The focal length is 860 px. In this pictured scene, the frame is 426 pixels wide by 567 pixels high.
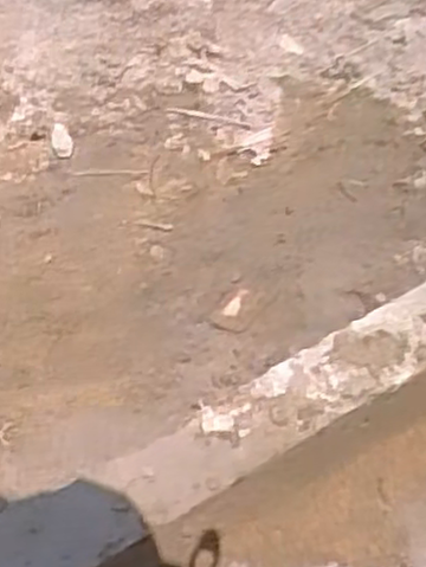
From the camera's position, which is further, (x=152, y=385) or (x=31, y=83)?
(x=31, y=83)

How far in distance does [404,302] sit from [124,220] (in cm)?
36.2

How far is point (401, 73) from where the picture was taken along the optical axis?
116.8cm

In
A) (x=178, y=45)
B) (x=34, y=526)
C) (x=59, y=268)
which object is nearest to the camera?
(x=34, y=526)

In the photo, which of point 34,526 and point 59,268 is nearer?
point 34,526

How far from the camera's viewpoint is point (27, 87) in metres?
1.140

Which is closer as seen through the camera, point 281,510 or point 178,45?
point 281,510

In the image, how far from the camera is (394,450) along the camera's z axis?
0.808m

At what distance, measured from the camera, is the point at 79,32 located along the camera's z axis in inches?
48.10

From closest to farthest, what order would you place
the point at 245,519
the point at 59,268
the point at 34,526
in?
1. the point at 34,526
2. the point at 245,519
3. the point at 59,268

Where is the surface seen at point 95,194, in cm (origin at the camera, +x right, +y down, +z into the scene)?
(-14.1, -10.5, 102.1)

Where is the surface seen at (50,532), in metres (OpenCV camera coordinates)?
(-0.121, 0.184, 0.629)

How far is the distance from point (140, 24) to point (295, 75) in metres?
0.244

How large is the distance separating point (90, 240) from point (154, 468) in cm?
38.1

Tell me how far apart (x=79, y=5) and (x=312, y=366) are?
76.8cm

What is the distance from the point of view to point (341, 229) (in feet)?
3.258

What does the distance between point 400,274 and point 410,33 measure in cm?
44.0

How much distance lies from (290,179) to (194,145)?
0.424 ft

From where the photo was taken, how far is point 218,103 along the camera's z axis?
44.32 inches

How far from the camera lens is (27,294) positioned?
0.919m

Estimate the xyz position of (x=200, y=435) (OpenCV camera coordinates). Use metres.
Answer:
(-0.010, 0.120, 0.682)

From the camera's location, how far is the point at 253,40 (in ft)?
3.961

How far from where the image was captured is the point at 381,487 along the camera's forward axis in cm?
79.1
